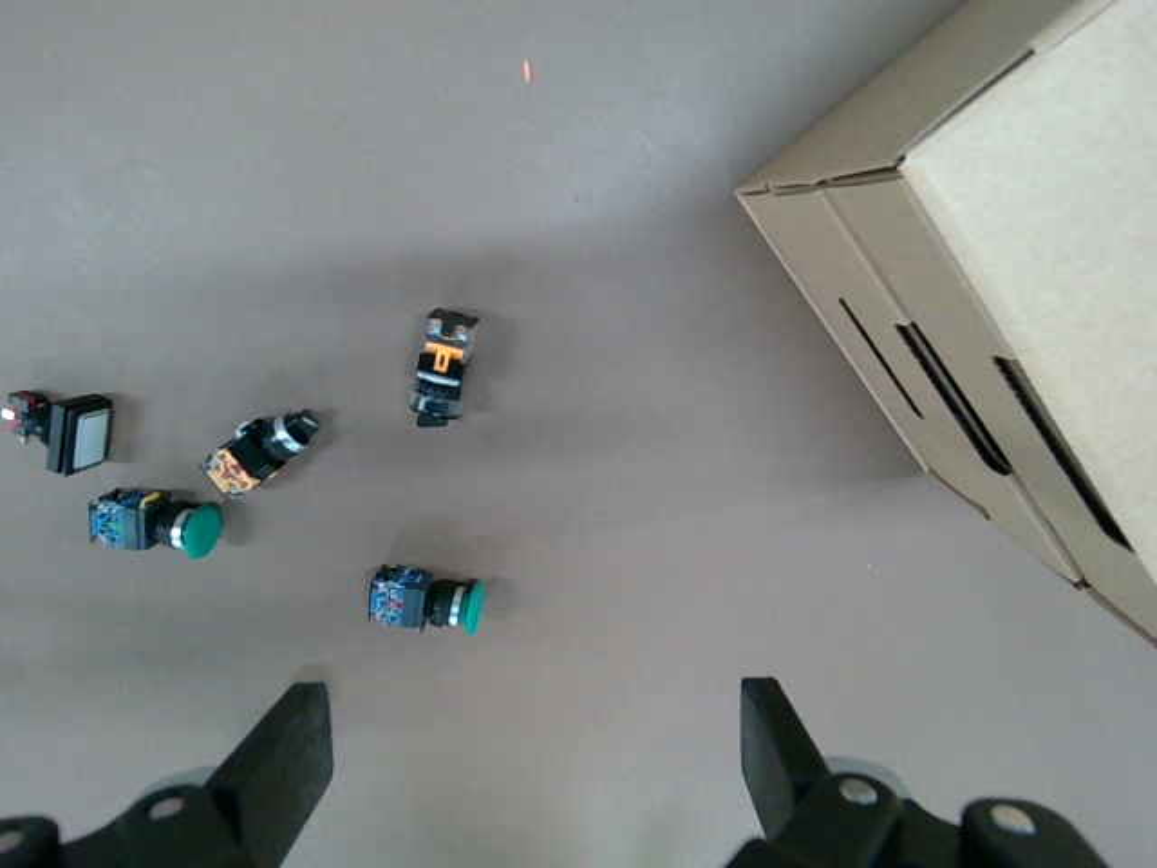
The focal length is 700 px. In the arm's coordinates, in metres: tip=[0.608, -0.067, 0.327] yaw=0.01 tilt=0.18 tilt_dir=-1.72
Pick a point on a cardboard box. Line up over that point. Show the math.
Cardboard box: at (962, 221)
Going straight down, the gripper lands at: (575, 384)
Error right in the picture ≈ 0.123 m
Error up in the picture ≈ 0.105 m
Picture right, in the arm's axes = (cos(yaw), sin(yaw)) = (cos(0.01), sin(0.01)) = (1.000, 0.010)
Picture up, in the arm's axes = (-sin(yaw), cos(yaw)) = (-0.010, 1.000)
Move = error right · picture right + error up · picture up = 0.123 · (1.000, 0.010) + 0.105 · (-0.010, 1.000) = (0.122, 0.106) m
Goal = tip + move = (0.608, -0.067) + (0.122, 0.106) = (0.730, 0.039) m
Distance to move = √(0.122² + 0.106²) = 0.162 m
Lined up before the move (within 0.02 m)? 0.162 ≥ 0.02, so no
